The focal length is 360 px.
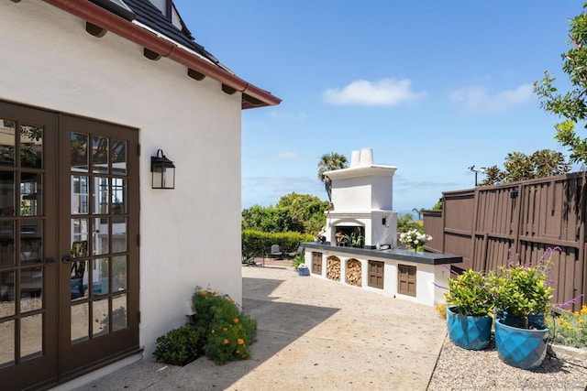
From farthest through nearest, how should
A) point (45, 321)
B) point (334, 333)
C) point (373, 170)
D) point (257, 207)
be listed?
point (257, 207)
point (373, 170)
point (334, 333)
point (45, 321)

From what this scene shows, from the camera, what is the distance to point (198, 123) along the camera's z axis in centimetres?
498

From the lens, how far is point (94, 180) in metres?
3.70

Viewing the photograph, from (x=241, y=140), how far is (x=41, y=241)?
320 cm

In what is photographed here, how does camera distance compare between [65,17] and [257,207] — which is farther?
[257,207]

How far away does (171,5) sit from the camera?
6812 mm

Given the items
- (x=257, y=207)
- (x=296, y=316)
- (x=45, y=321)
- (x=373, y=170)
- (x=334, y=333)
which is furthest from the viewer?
(x=257, y=207)

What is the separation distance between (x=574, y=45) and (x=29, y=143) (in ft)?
22.0

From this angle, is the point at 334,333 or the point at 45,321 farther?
the point at 334,333

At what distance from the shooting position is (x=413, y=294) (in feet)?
26.9

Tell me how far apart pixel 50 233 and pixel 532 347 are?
197 inches

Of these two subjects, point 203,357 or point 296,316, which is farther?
point 296,316

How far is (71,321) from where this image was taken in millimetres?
3422

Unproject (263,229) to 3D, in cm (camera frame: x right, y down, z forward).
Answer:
(-195, 222, 2344)

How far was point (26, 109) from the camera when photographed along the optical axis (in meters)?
3.07

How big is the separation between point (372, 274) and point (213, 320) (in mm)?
5849

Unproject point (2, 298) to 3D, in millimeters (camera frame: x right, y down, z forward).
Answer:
(-2383, 848, 2928)

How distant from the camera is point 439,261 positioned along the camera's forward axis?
7.82 m

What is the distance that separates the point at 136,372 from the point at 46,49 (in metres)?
3.31

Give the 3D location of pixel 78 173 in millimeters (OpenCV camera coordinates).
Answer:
(-2121, -217, 3527)

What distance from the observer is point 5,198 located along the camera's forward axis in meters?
2.99

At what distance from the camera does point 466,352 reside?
4.50 m

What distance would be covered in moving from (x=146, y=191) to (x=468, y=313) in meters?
4.33
